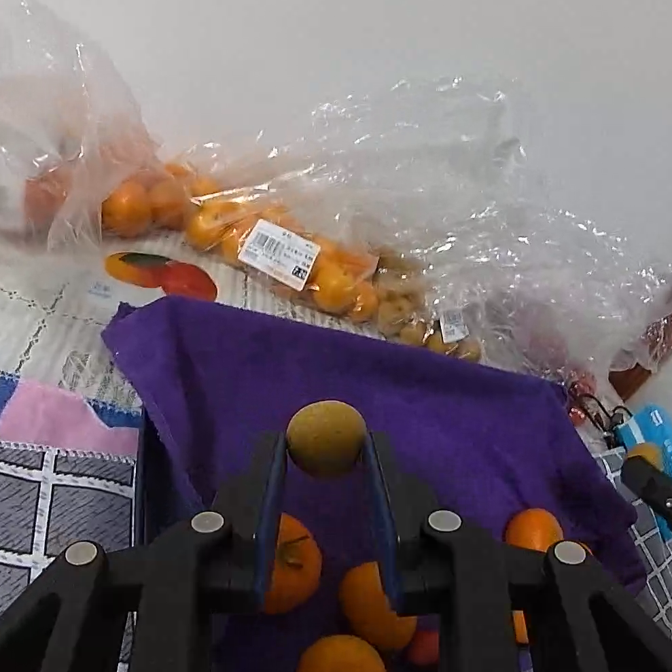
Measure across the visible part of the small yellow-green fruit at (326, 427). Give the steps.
True size ≈ 2.3 cm
Edges: (326, 400), (326, 477)
Size in pixels = 477 − 400 = 77 px
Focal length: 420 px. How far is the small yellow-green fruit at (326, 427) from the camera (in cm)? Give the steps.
Depth = focal length × true size ÷ size in pixels = 420 × 2.3 ÷ 77 = 12.5 cm
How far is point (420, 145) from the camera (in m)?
0.31
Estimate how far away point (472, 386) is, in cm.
30.7
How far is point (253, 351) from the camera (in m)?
0.23
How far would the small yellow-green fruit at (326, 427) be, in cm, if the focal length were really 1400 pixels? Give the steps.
Depth = focal length × true size ÷ size in pixels = 1400 × 2.3 ÷ 77 = 41.8 cm
